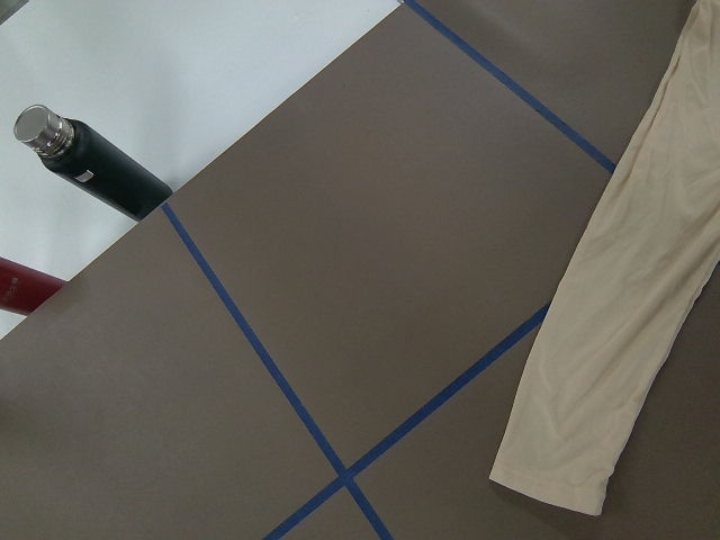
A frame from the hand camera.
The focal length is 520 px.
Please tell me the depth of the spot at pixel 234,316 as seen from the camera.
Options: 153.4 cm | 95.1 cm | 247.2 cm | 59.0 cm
59.0 cm
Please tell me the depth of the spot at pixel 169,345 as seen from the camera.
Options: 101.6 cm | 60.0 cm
60.0 cm
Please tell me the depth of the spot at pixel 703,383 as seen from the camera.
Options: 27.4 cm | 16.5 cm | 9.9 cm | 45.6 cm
45.6 cm
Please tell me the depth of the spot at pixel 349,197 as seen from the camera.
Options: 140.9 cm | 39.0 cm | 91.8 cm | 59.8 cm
59.8 cm
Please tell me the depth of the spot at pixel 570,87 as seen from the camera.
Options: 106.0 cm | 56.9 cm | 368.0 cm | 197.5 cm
56.9 cm
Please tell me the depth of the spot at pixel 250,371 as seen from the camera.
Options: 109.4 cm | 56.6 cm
56.6 cm
